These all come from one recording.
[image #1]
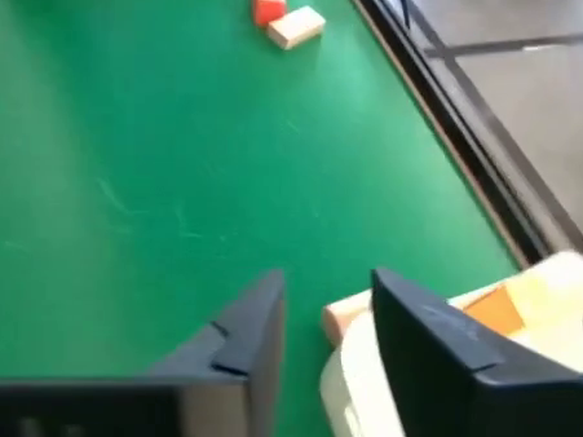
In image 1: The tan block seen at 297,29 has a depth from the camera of 17.7 inches.
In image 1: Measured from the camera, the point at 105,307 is 11.2 inches away.
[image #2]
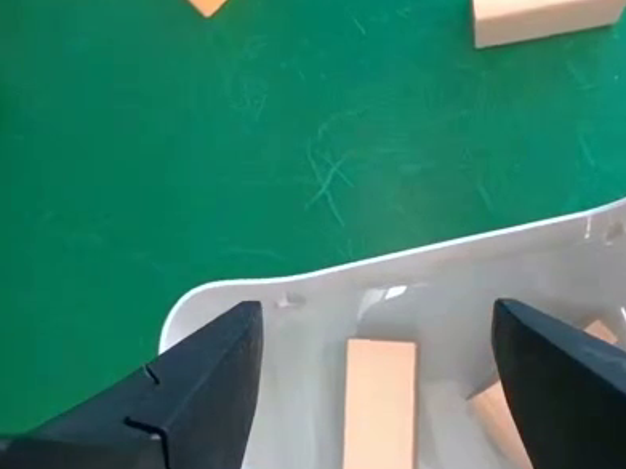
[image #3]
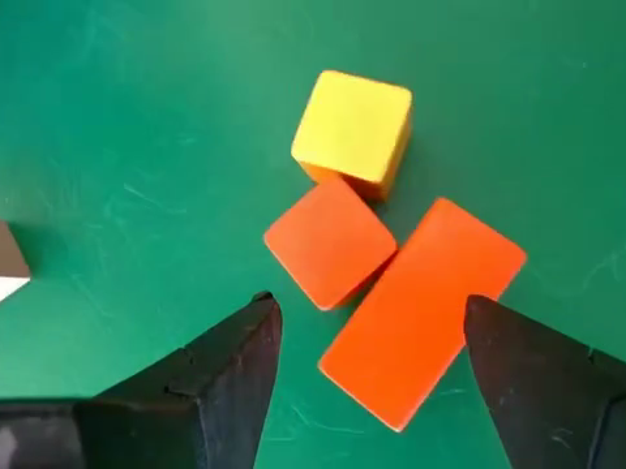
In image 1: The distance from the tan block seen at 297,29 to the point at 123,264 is 12.1 inches.
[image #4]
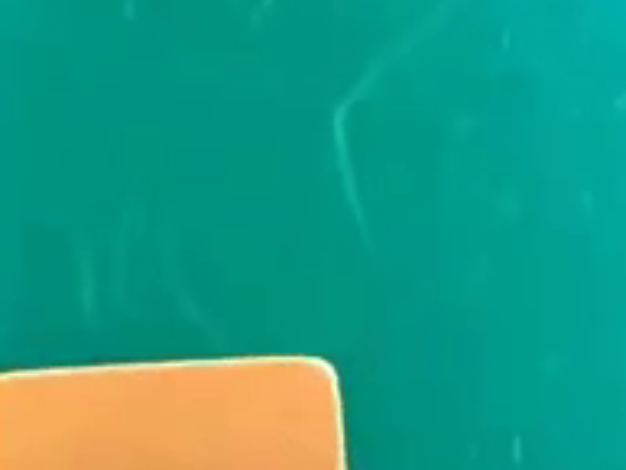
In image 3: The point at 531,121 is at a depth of 5.5 inches.
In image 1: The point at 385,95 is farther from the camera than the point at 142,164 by 4.0 inches.
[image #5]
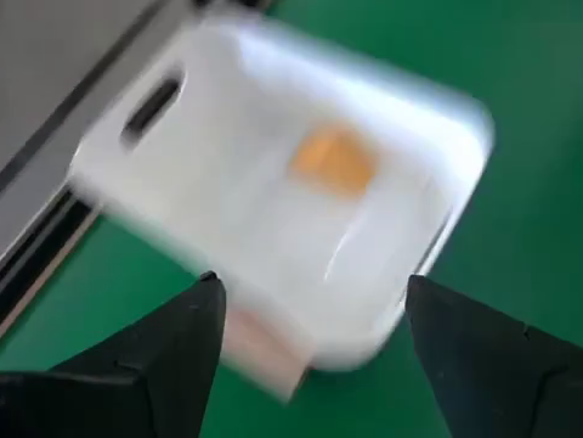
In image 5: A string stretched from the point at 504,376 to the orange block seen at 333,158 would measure 7.7 inches.
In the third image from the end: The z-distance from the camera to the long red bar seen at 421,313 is 4.4 inches.
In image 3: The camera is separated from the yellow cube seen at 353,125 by 4.7 inches.
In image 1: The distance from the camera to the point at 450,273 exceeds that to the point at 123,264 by 2.0 inches.
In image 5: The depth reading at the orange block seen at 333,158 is 9.9 inches.
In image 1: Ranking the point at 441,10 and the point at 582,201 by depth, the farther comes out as the point at 441,10.
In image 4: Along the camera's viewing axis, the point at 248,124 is 6.4 inches out.
